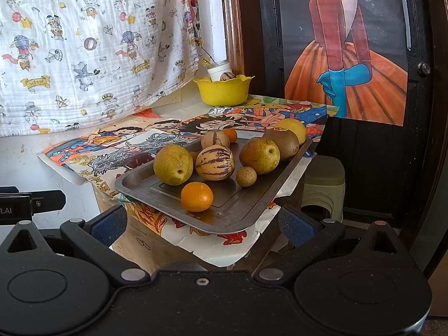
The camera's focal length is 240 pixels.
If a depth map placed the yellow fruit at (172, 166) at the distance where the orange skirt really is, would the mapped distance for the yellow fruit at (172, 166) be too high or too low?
Too high

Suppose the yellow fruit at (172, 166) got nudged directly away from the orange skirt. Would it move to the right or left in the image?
Left

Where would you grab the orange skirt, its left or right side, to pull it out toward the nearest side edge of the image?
Right

